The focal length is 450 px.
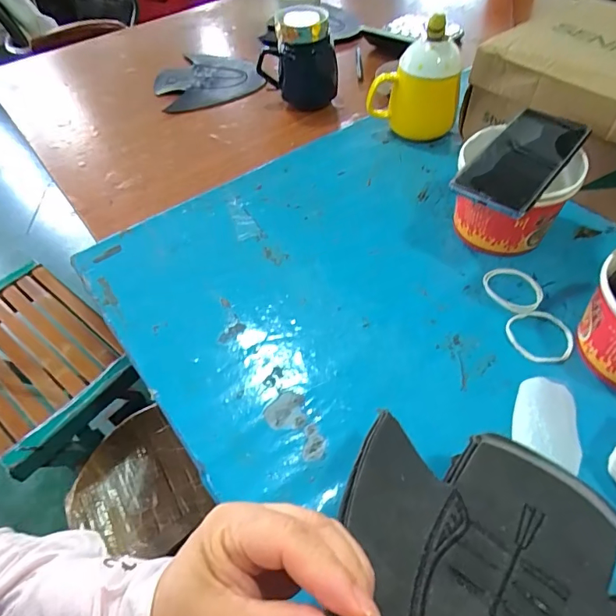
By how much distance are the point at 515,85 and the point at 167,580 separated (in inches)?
22.68

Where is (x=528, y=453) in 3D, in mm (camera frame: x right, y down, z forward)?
(144, 95, 294)

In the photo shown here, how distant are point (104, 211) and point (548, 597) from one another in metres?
0.60

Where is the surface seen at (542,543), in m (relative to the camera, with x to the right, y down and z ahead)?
(0.135, 0.136, 0.261)

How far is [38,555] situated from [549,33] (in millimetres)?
697

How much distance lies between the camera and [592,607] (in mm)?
242

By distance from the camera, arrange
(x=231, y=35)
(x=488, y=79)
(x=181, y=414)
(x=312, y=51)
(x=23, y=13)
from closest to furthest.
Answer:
1. (x=181, y=414)
2. (x=488, y=79)
3. (x=312, y=51)
4. (x=231, y=35)
5. (x=23, y=13)

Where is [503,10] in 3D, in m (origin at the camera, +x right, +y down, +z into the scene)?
(0.434, -0.661, 1.004)

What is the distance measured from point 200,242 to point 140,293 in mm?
93

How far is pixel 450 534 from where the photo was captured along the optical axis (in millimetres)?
264

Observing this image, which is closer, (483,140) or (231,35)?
(483,140)

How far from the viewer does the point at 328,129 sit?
0.68 metres

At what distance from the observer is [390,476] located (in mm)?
286

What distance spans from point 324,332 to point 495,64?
0.38 m

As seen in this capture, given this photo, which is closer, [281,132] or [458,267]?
[458,267]

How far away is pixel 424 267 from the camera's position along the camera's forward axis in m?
0.49

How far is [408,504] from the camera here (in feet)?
0.91

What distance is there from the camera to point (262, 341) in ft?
1.42

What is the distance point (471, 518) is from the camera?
270mm

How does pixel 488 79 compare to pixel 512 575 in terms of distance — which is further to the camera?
pixel 488 79

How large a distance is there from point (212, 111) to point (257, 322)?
17.83 inches

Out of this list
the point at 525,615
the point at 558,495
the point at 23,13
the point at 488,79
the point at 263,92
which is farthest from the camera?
the point at 23,13

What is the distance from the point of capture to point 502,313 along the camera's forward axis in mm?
442
